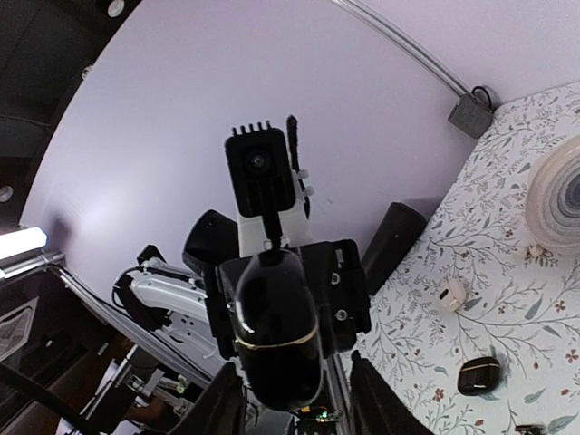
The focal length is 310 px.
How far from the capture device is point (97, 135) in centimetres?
67.7

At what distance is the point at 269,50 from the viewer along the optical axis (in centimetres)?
66.6

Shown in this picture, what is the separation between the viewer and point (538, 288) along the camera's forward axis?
27.6cm

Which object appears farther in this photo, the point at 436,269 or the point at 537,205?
the point at 436,269

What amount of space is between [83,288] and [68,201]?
24.7 cm

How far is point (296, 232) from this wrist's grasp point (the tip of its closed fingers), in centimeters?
11.4

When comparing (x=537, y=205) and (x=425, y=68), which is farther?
(x=425, y=68)

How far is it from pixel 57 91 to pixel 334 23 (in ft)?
8.220

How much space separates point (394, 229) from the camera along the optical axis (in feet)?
2.121

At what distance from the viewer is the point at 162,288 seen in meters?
0.378

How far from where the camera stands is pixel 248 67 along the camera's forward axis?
2.199 feet

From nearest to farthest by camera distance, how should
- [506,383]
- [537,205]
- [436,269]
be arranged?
[506,383] → [537,205] → [436,269]

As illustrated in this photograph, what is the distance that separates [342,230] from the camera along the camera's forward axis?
723 mm

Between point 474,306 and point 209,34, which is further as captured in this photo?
point 209,34

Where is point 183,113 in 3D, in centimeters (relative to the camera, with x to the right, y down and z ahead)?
(-25.7, -24.3, 68.0)

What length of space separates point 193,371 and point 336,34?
37.24 inches

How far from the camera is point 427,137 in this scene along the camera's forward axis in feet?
2.298

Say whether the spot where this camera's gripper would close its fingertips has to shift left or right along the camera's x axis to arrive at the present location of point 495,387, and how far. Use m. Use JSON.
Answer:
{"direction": "right", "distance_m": 0.219}

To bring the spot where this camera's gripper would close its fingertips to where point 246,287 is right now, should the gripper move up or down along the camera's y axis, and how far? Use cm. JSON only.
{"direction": "up", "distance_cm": 3.1}

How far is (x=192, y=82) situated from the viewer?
0.670 m

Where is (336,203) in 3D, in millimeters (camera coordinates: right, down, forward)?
(105, -29, 715)

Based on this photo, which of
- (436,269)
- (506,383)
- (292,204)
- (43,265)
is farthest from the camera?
(43,265)

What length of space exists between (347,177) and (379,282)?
0.252m

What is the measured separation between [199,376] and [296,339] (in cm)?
81.2

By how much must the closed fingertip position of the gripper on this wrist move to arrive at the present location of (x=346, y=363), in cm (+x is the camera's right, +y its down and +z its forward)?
(11.0, 24.6, 47.6)

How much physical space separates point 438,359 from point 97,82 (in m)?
0.952

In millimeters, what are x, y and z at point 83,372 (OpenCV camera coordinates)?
(-3148, 2367, 3541)
